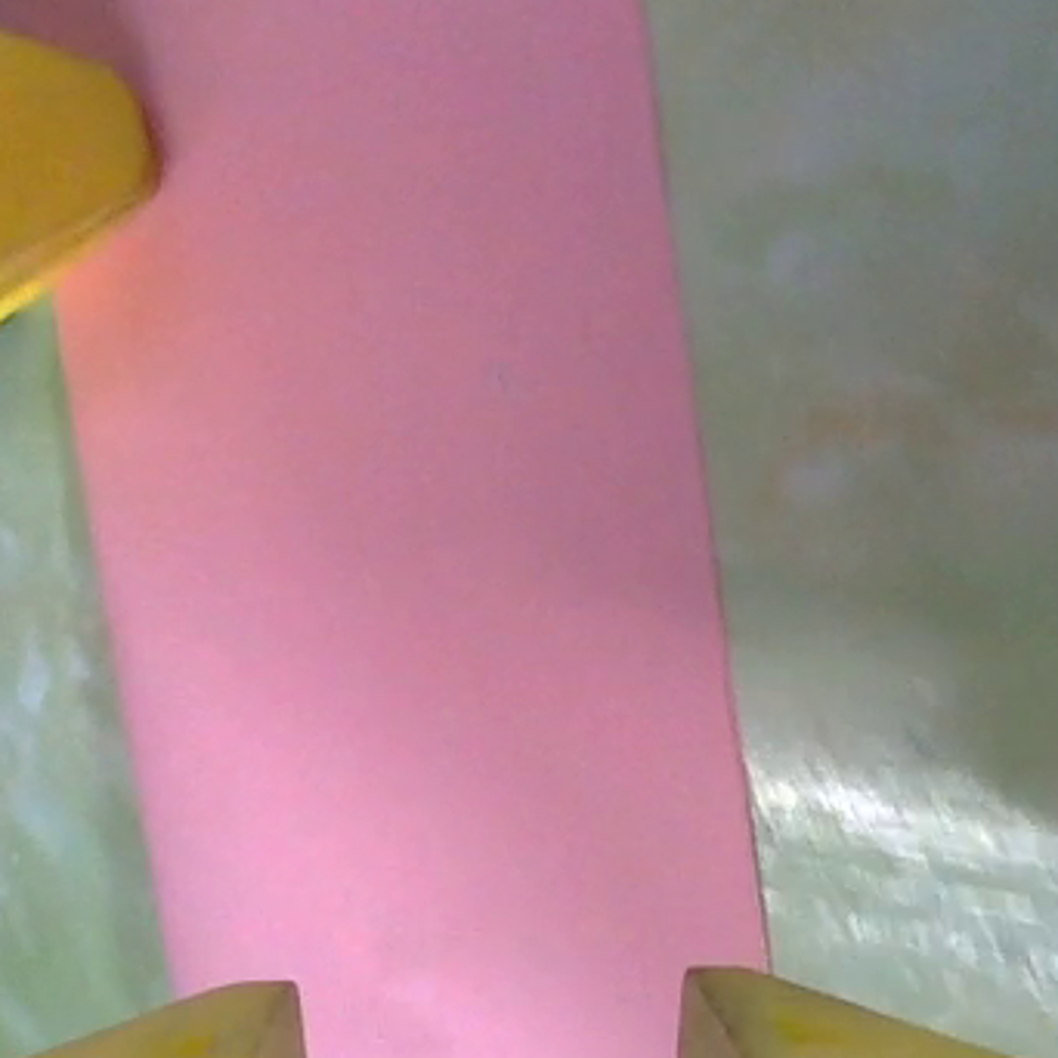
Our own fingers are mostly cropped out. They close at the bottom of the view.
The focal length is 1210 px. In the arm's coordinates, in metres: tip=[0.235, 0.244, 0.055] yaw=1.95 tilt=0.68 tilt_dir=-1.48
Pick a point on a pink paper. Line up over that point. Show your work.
Pink paper: pixel (382, 397)
Going straight down, the gripper lands at: (746, 820)
Offset right in the picture ≈ -0.047 m
Offset up in the picture ≈ 0.042 m
Picture right, in the arm's axes = (cos(yaw), sin(yaw)) = (cos(1.95), sin(1.95)) = (-0.370, 0.929)
Picture up, in the arm's axes = (-sin(yaw), cos(yaw)) = (-0.929, -0.370)
Move = offset right × picture right + offset up × picture up = -0.047 × (-0.370, 0.929) + 0.042 × (-0.929, -0.370) = (-0.022, -0.059) m
Target = tip + move = (0.235, 0.244) + (-0.022, -0.059) = (0.213, 0.185) m
Distance to move = √((-0.022)² + (-0.059)²) = 0.063 m
Lined up before the move (within 0.02 m)? 0.063 ≥ 0.02, so no
